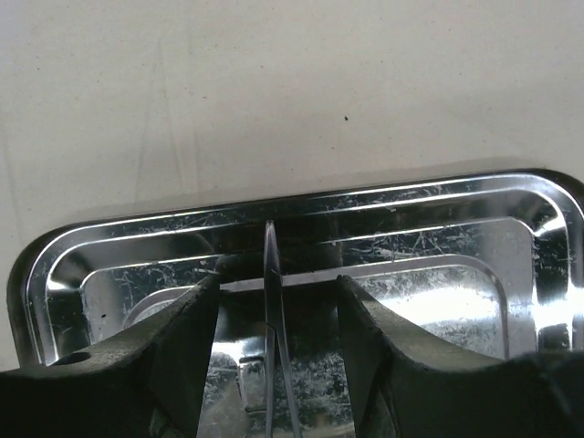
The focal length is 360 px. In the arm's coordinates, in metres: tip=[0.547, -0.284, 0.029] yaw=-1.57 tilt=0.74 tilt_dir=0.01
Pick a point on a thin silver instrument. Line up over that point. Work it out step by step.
Thin silver instrument: pixel (270, 274)
Going straight down, the gripper lands at: (278, 278)
Gap right in the picture ~ -0.003 m
Gap up in the picture ~ 0.002 m
Picture right, in the arm's axes = (cos(yaw), sin(yaw)) = (cos(-1.57), sin(-1.57)) = (0.001, -1.000)
Picture up, in the arm's axes = (-sin(yaw), cos(yaw)) = (1.000, 0.001)
Move = gap right * picture right + gap up * picture up = -0.003 * (0.001, -1.000) + 0.002 * (1.000, 0.001) = (0.002, 0.003) m
New position = tip + move = (0.547, -0.284) + (0.002, 0.003) = (0.549, -0.281) m
Distance to move = sqrt(0.002**2 + 0.003**2) = 0.004 m
Lined up before moving (within 0.02 m)? 0.004 < 0.02, so yes
